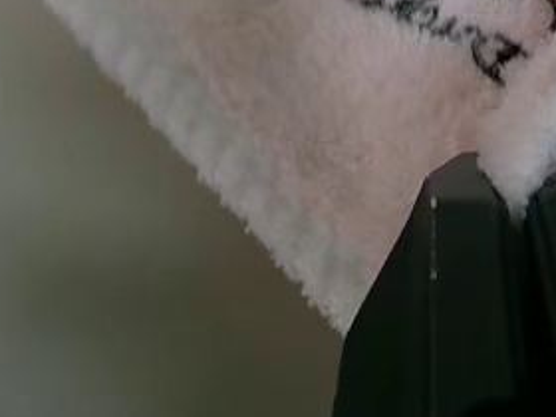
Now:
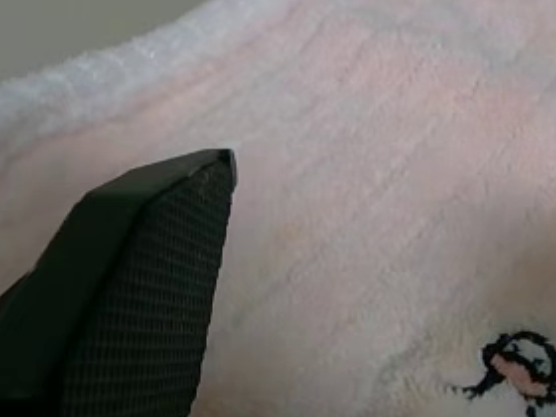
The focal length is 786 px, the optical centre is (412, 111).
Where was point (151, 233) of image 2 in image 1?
on the gripper
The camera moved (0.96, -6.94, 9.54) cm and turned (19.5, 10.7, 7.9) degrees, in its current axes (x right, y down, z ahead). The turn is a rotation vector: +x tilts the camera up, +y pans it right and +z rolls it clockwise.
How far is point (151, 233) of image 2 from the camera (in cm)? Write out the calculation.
Match in image 1: it moves with the camera, so can't triangulate
Depth ≈ 7.6 cm
